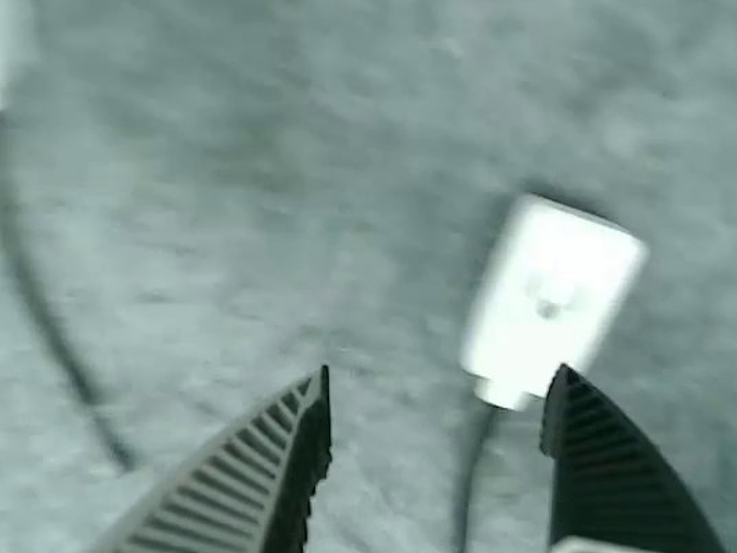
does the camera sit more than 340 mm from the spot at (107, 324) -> no
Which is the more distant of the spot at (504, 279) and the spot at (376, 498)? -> The spot at (376, 498) lies farther out.
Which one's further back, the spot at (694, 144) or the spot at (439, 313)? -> The spot at (439, 313) is farther.
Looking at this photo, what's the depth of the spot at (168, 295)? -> It's roughly 197 mm from the lens.
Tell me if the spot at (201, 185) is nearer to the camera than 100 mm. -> no
